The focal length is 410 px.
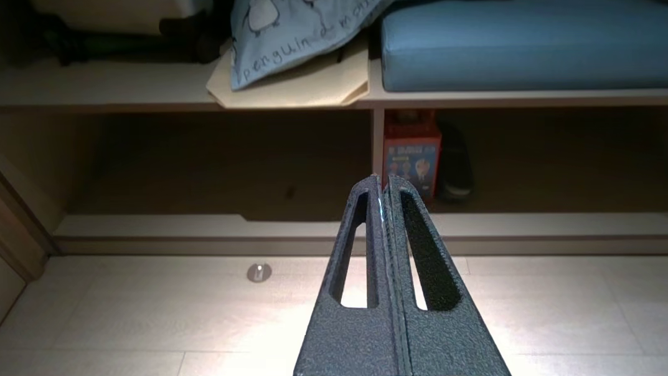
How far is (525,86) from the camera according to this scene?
70.3cm

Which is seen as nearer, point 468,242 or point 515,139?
point 468,242

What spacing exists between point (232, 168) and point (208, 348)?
1.630ft

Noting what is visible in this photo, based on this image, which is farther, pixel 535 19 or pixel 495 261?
pixel 495 261

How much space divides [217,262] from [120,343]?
264 mm

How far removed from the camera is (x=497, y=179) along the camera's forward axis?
1058mm

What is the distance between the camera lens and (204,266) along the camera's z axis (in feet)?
3.242

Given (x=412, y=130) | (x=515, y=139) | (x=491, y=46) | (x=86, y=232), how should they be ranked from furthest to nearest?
1. (x=515, y=139)
2. (x=86, y=232)
3. (x=412, y=130)
4. (x=491, y=46)

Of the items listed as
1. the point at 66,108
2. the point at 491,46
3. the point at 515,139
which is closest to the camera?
the point at 491,46

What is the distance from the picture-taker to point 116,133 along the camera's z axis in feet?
4.105

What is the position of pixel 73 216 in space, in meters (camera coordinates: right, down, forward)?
(-0.654, 0.073, 1.033)

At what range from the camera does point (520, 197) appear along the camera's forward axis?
3.290 feet

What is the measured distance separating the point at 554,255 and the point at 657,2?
55.3 cm

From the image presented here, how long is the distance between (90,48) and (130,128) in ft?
1.489

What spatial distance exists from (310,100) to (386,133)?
0.867 feet

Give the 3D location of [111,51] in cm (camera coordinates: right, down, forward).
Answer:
(-47.1, -28.9, 88.5)

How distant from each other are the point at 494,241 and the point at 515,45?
17.58 inches

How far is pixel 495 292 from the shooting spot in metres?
0.891

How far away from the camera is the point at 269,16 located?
77.8 centimetres

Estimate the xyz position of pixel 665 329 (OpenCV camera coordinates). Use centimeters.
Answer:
(68.6, 29.2, 79.8)

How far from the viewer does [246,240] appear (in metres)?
0.968

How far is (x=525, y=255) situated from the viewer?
956 mm

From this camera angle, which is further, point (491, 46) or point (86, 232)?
point (86, 232)
